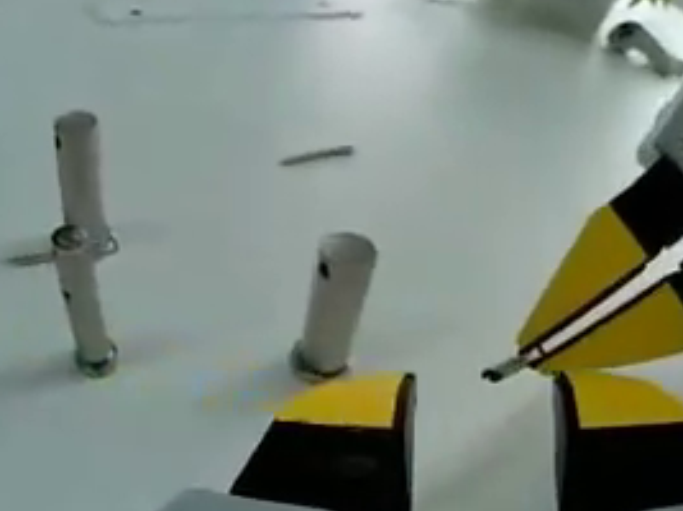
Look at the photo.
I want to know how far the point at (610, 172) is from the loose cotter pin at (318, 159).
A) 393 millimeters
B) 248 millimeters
B
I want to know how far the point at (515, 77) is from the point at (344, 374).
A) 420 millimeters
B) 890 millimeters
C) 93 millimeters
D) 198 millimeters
A
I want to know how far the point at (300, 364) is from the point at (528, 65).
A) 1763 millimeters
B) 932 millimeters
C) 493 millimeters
C
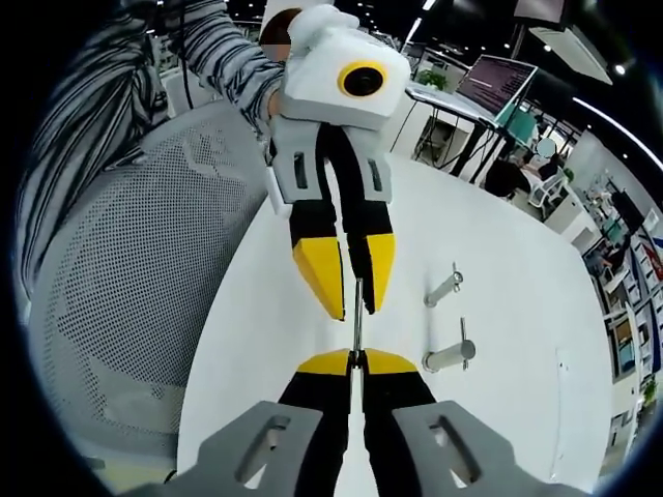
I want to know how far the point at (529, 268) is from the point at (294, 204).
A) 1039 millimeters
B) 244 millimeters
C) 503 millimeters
C
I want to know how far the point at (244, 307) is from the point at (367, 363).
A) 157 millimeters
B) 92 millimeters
A
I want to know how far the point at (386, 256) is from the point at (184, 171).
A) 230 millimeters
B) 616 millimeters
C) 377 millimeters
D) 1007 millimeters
A
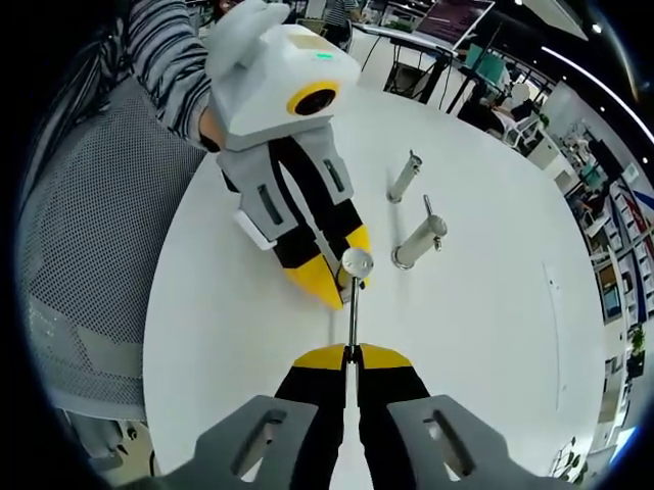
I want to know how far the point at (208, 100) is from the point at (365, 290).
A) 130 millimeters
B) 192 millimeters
B
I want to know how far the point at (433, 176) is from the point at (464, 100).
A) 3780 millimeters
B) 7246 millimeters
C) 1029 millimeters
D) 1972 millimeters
D
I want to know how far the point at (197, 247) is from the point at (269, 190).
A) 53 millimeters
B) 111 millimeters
B
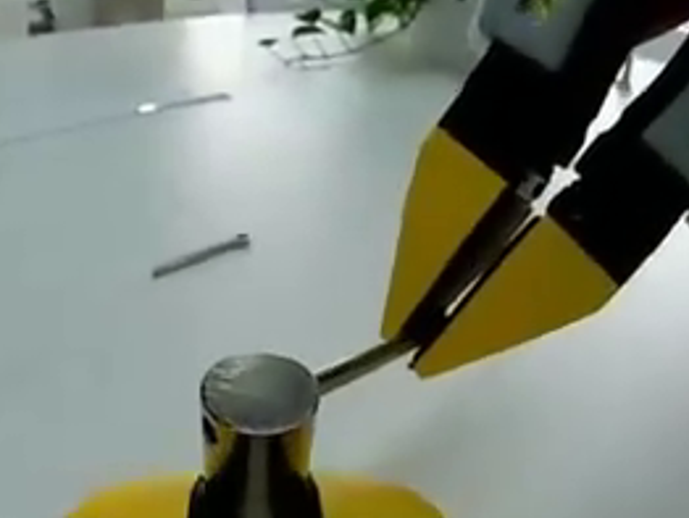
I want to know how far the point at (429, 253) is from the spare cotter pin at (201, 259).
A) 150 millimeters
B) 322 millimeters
A
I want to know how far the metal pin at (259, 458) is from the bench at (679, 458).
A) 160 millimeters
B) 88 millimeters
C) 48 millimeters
A
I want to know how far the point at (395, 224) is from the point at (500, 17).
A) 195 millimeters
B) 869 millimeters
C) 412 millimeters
A
